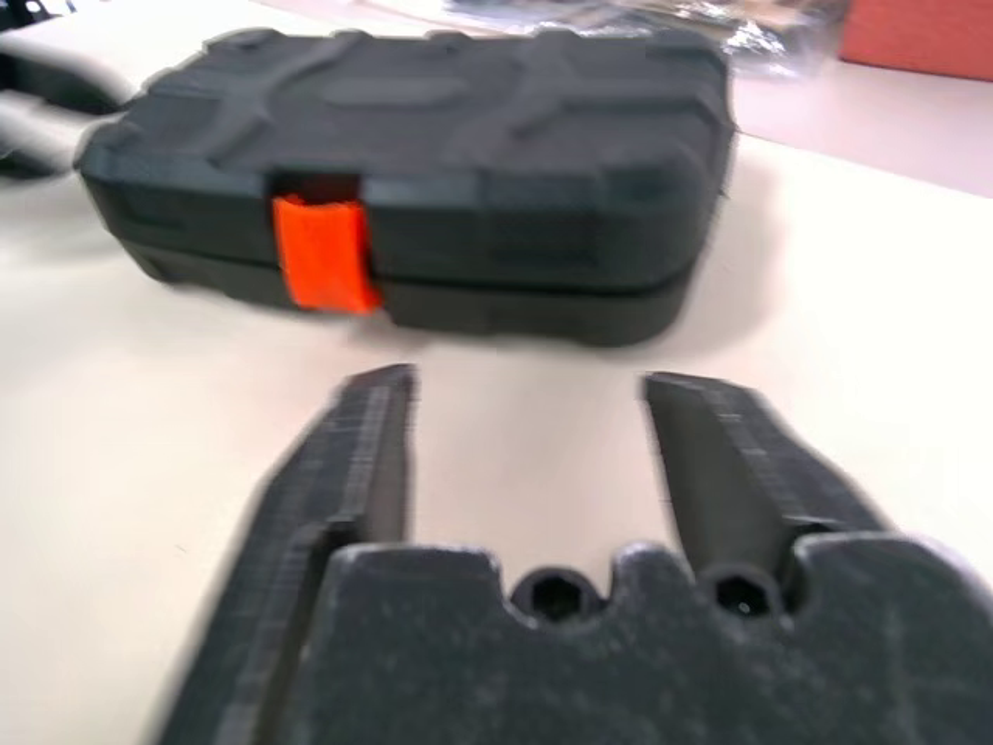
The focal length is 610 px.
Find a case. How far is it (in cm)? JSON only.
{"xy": [419, 171], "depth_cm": 17.6}
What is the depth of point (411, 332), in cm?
22.1
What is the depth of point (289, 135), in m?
0.204
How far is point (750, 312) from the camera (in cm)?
21.0
